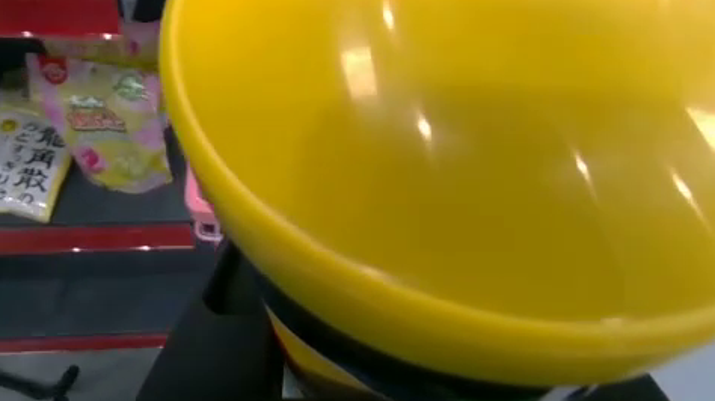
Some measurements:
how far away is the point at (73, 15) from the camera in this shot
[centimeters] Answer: Roughly 36.6 centimeters.
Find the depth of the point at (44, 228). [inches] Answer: Estimated at 26.7 inches.
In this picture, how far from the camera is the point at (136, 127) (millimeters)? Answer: It's about 626 millimeters away.
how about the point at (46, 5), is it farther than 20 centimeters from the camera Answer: yes
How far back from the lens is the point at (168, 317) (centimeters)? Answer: I'd estimate 104.0 centimeters.
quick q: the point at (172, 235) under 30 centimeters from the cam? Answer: no
